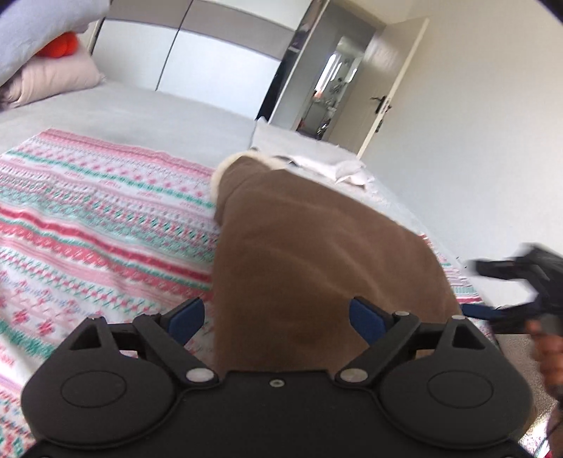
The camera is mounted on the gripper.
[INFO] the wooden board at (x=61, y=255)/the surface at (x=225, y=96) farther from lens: Wooden board not visible.
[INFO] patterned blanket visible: YES.
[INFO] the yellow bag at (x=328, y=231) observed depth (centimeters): Not in this picture.
